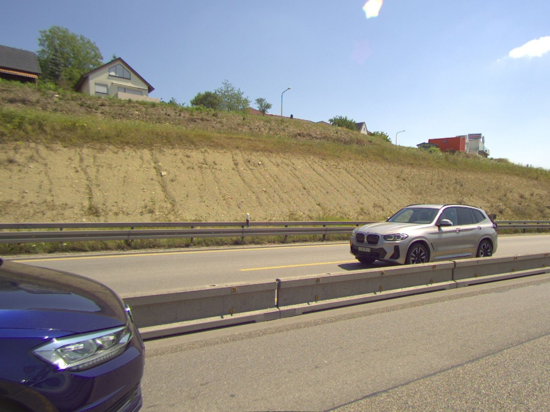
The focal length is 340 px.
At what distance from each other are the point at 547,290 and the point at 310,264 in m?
4.83

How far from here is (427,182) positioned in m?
31.5

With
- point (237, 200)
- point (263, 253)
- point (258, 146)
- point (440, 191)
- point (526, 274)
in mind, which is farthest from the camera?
point (440, 191)

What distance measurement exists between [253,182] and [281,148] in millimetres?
6946

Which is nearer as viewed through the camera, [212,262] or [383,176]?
[212,262]

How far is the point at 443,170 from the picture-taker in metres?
36.6

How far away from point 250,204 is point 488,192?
29016 mm

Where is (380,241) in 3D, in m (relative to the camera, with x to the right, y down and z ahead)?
(2.76, 0.91, 8.83)

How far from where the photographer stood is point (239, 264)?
8715mm

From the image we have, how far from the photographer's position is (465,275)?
22.5 feet

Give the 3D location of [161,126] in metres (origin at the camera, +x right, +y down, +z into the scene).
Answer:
(-7.70, -5.17, 23.27)

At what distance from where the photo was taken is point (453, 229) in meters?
8.66

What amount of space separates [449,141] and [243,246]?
62.8 m

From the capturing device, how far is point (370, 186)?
26583mm

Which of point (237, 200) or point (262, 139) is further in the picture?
point (262, 139)

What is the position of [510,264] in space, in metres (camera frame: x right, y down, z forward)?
(5.50, 1.32, 7.73)

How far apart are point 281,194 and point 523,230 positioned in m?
16.9

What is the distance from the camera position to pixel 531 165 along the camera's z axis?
5463cm

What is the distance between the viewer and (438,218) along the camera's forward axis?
916cm

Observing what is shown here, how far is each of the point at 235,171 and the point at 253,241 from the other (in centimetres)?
941

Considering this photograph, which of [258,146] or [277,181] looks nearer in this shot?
[277,181]

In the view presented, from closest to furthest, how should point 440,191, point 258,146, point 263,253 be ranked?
1. point 263,253
2. point 258,146
3. point 440,191

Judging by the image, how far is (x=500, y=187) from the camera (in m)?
38.4
